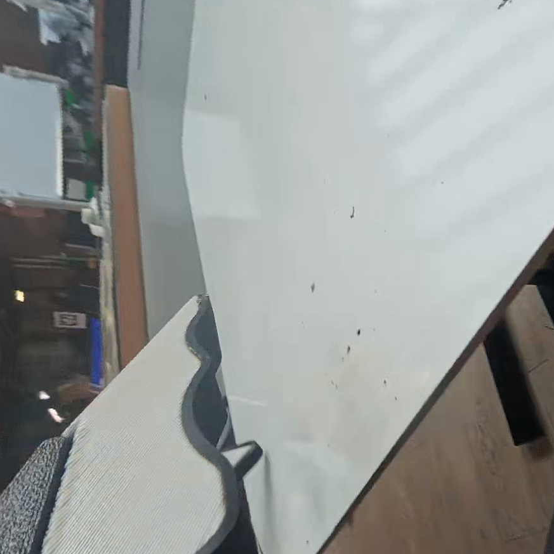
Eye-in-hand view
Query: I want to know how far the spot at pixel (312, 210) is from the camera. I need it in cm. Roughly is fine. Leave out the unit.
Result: 16
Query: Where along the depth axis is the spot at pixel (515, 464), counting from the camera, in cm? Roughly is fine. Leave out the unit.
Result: 98
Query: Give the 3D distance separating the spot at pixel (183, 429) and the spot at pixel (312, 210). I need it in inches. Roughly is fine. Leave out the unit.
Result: 4
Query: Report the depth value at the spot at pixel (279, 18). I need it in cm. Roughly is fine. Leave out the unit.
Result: 20
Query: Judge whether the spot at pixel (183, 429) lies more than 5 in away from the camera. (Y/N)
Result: N
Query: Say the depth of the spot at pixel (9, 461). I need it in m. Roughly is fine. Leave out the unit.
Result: 5.57
